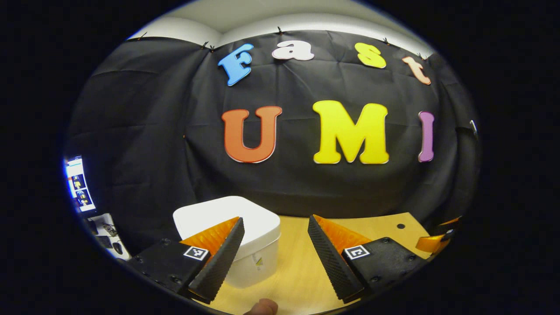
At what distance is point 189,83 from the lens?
63.7cm

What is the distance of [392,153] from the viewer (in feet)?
1.536

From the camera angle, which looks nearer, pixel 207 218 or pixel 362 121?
pixel 207 218

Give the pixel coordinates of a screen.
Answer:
[78,183]

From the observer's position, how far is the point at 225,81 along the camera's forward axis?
2.182 feet

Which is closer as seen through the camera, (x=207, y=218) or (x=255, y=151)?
(x=207, y=218)

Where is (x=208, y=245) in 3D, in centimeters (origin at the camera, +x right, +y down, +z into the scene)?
(-5.4, 7.3, 7.8)

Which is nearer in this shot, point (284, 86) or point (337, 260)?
point (337, 260)

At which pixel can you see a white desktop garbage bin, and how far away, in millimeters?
[251,236], 201 millimeters

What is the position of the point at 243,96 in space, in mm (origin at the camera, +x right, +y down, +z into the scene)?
(-183, -382, 640)

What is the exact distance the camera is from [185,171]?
71.7 cm

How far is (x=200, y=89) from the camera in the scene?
26.01 inches

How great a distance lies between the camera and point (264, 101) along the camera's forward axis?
61.5cm

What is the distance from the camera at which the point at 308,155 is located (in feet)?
1.885

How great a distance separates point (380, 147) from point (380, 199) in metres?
0.284

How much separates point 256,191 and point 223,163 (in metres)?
0.232

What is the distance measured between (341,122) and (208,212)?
584 millimetres

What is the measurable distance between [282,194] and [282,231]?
0.198m

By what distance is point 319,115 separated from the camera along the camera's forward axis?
1.796 feet
